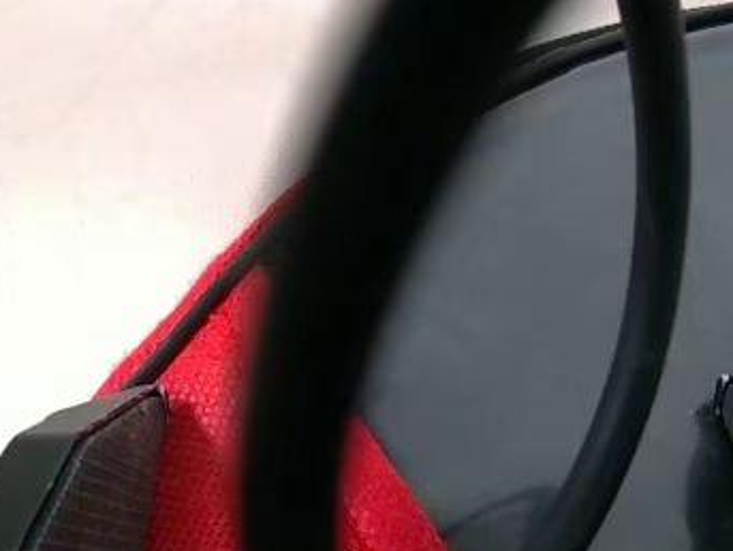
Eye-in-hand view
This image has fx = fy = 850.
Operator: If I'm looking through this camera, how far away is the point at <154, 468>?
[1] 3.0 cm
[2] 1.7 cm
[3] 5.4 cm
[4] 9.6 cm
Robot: 4
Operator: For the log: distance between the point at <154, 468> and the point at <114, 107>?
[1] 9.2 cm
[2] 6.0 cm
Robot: 1
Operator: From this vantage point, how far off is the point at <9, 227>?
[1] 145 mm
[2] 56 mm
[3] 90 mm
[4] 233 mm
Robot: 1
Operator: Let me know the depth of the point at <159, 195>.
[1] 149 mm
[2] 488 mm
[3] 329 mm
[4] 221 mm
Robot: 1
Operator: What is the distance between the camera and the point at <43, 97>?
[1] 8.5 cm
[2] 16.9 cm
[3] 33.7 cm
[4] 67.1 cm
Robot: 2
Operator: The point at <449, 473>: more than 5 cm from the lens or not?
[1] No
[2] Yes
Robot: 2
